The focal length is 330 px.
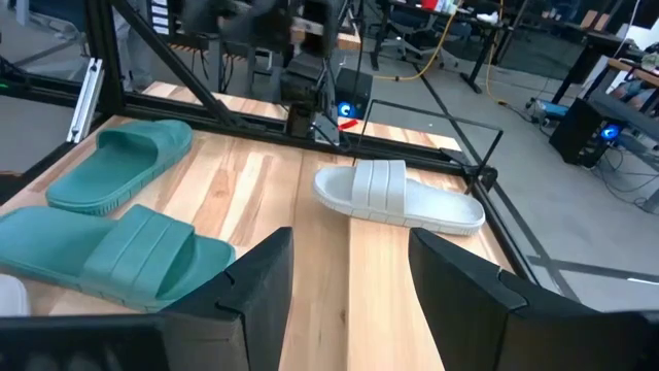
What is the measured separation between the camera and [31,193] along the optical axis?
45.0cm

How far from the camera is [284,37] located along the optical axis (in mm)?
333

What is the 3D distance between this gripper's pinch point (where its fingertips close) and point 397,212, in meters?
0.363

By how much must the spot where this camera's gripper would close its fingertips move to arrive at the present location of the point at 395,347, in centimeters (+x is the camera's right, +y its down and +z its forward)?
(5.7, 14.5, 22.2)

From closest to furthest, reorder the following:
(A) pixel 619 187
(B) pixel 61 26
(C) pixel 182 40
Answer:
1. (C) pixel 182 40
2. (B) pixel 61 26
3. (A) pixel 619 187

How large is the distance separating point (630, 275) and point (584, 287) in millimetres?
423

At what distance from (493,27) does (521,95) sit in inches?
40.50

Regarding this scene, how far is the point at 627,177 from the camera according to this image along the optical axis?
2931mm

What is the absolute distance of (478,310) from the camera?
0.235 ft

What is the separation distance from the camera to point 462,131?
319.1 cm

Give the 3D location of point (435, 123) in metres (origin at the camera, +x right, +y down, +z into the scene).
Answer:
(1.019, -0.565, 3.191)

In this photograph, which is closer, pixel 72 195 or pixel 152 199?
pixel 72 195

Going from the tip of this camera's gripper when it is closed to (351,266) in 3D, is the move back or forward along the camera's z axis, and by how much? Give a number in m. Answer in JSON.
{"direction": "forward", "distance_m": 0.298}

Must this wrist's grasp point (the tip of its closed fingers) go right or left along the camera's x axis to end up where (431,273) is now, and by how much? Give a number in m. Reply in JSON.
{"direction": "right", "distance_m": 0.018}

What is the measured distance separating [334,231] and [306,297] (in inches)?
5.00

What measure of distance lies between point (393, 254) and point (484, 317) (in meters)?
0.377

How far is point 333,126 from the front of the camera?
0.691 meters

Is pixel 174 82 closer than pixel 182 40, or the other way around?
pixel 174 82

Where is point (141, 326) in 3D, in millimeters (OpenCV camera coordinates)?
(-20, 15, 35)

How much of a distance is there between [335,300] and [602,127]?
3.432 metres

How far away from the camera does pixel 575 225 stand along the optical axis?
2272mm

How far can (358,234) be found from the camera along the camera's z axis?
0.453 m

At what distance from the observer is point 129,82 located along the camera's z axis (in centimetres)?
64.8

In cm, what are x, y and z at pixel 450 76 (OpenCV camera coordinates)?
(169.4, -146.0, 462.0)

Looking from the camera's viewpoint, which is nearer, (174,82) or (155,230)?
(155,230)

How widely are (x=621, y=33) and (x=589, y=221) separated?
213.8 cm

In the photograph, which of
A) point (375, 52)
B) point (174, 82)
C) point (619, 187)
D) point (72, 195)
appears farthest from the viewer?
point (375, 52)
